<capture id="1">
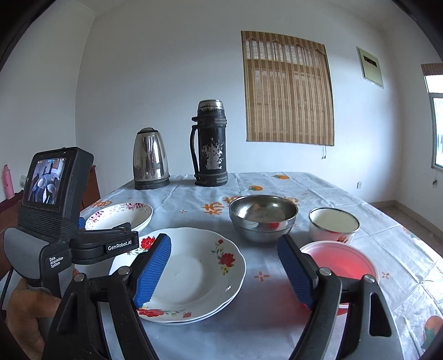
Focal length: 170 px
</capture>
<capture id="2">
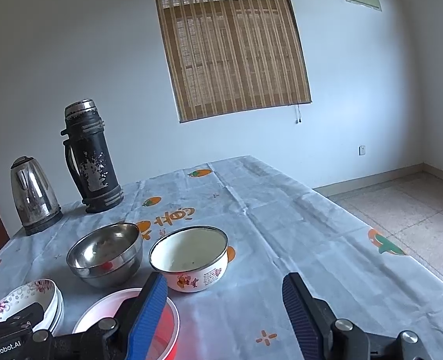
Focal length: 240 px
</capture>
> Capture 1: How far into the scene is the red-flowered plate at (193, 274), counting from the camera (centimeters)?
22.0 cm from the camera.
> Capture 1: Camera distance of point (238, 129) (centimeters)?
Roughly 185.4 cm.
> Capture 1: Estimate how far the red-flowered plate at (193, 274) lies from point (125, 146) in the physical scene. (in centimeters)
About 220.2 cm apart.
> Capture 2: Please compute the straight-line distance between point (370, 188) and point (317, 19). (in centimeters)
About 188.2 cm.
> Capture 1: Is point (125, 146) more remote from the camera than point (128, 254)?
yes
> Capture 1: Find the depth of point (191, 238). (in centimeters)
Maybe 26.5 cm.
